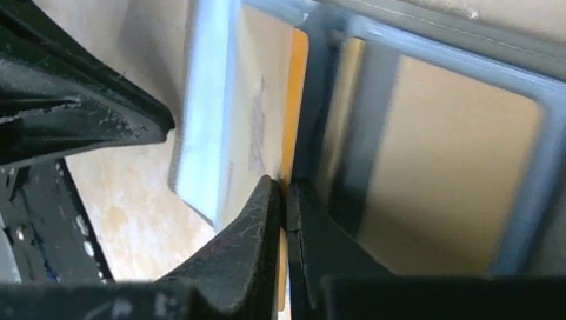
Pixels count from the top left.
The distance between the camera and the spot at pixel column 140, row 110 comes out to 0.207 meters.
Between the spot at pixel column 133, row 34 and the spot at pixel column 280, row 225, the one that lies farther from the camera is the spot at pixel column 133, row 34.
Comparing how far the spot at pixel column 178, row 260 and the spot at pixel column 266, row 120 are from the camera, the nearer is the spot at pixel column 266, row 120.
Comparing the spot at pixel column 559, row 126 and the spot at pixel column 361, row 144, the more distant object is the spot at pixel column 361, row 144.
